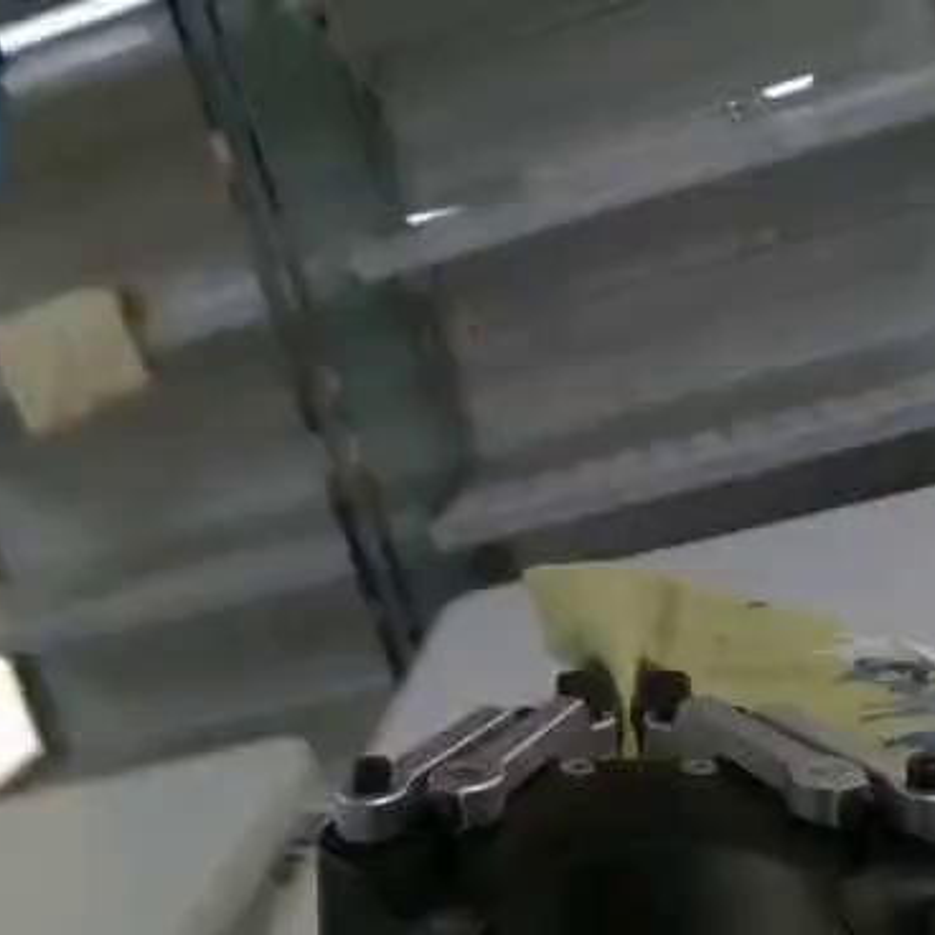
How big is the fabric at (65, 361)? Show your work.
Physical size: about 18.6 cm
Edge pixels: (6, 384), (132, 336)
Size in the image = sqrt((132 - 6)^2 + (384 - 336)^2) = 135 px
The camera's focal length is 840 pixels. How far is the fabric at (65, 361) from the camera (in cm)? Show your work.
Depth = focal length * physical size / size in the image = 840 * 18.6 / 135 = 115.7 cm
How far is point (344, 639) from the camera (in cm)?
154.1
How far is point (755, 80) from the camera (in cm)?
132.8
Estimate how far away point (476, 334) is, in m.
1.417
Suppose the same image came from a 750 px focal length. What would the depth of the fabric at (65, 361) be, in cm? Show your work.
Depth = focal length * physical size / size in the image = 750 * 18.6 / 135 = 103.3 cm
